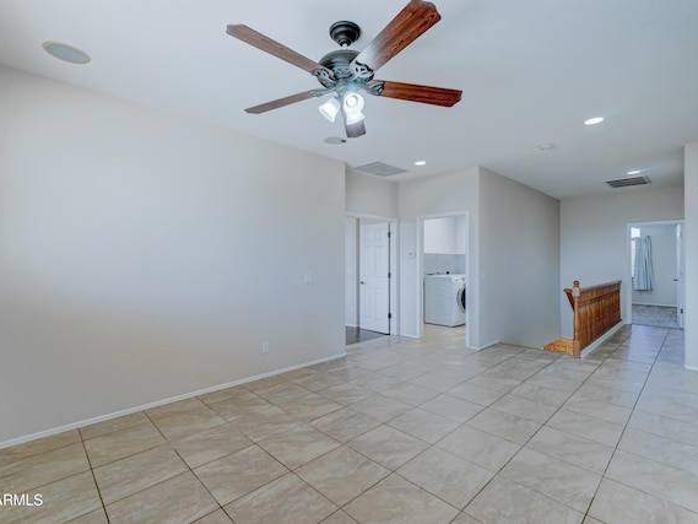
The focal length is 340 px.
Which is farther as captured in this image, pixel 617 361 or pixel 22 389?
pixel 617 361

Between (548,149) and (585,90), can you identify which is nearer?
(585,90)

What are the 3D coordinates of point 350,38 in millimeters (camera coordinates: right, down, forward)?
(7, -1345, 2076)

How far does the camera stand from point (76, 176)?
2.77m

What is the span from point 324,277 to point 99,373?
8.34 feet

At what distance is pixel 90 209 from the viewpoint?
9.29ft

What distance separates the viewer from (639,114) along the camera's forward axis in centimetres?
329

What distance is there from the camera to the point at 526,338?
254 inches

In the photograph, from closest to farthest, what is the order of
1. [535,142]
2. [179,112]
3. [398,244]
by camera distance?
[179,112] → [535,142] → [398,244]

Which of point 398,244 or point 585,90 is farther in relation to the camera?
point 398,244

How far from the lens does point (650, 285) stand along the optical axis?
9906 mm

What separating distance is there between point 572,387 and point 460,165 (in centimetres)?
314

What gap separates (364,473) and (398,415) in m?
0.87

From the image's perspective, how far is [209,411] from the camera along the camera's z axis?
3.09m

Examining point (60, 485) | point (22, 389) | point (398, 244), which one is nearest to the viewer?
point (60, 485)

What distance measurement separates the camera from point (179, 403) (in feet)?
10.7

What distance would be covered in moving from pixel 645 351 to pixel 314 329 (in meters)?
4.74

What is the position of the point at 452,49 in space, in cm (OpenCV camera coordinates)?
(68, -140, 227)

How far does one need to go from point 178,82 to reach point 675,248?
12.4m

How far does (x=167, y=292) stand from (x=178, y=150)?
137cm

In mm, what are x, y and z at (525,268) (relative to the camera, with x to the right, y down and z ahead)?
(3270, 114, 6397)

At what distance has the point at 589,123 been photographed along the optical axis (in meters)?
3.49

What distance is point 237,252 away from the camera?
3724 mm
